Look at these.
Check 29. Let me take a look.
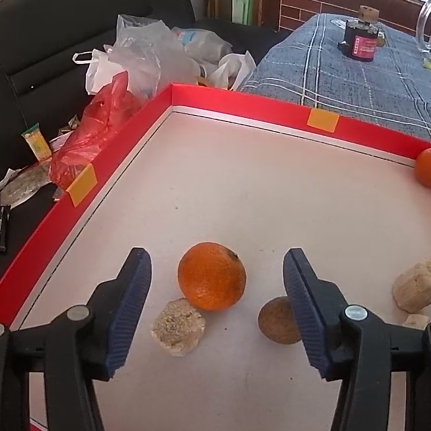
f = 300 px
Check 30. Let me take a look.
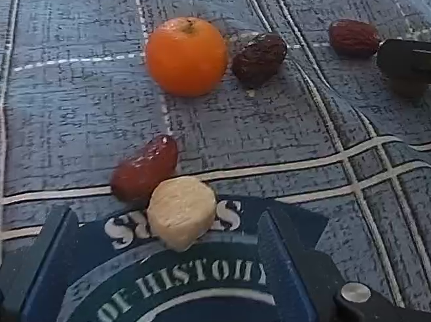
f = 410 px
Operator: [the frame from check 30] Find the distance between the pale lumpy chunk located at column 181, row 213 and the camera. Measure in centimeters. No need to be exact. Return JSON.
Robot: {"estimate_cm": 13}
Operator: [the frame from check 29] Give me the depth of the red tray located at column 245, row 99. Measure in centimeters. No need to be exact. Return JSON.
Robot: {"estimate_cm": 25}
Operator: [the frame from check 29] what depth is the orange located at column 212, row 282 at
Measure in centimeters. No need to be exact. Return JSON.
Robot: {"estimate_cm": 12}
